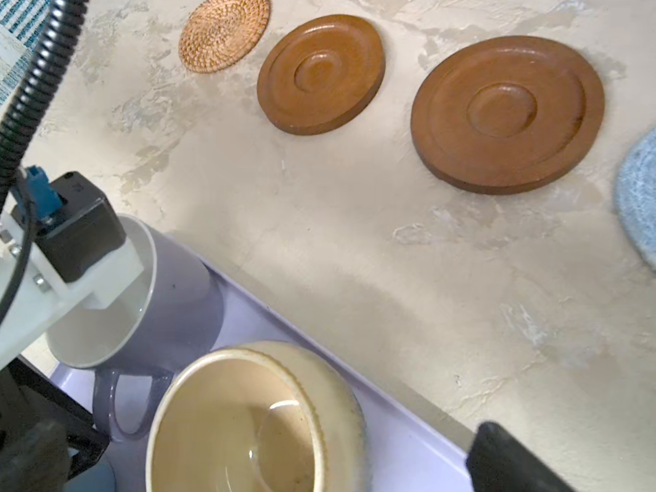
which one is more distant the spot at <637, 92> or the spot at <354, 443>

the spot at <637, 92>

What's the depth to the beige cup @ <246, 465>? Write numbers in words.

twenty-four centimetres

Using depth, how far is the spot at <431, 313> from the beige cup @ <246, 465>? Write numbers in words.

fourteen centimetres

What distance is there between the spot at <367, 393> and the spot at <637, 92>? Write numbers in words.

twenty-three centimetres

Of the two, the spot at <367, 393> and the spot at <464, 57>, which is closest to the camera?

the spot at <367, 393>

how far the spot at <399, 281> from the spot at <383, 233>
Write numbers in words.

three centimetres

